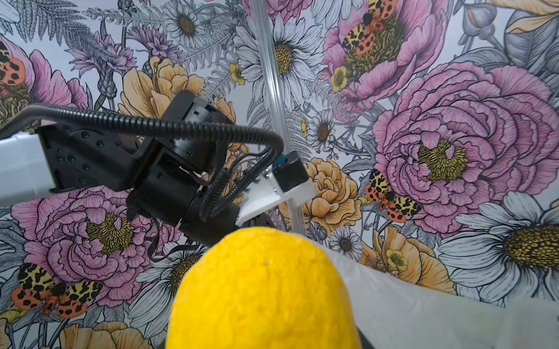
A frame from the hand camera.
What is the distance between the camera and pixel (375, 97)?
67 centimetres
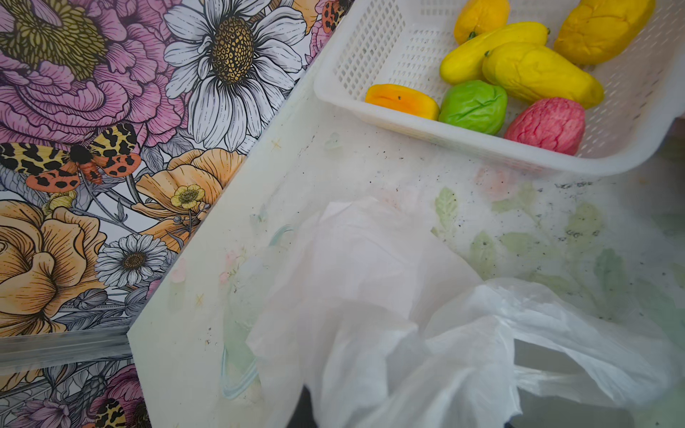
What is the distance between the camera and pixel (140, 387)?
53 centimetres
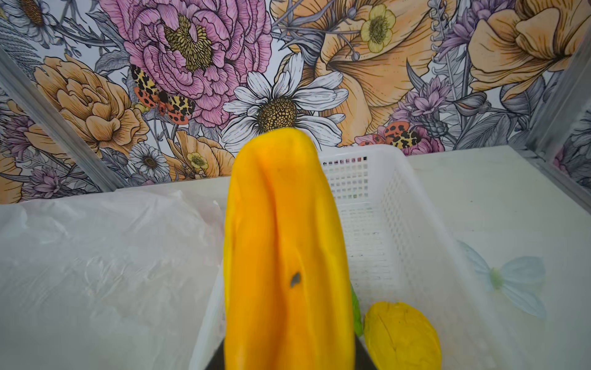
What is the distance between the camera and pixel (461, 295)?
20 centimetres
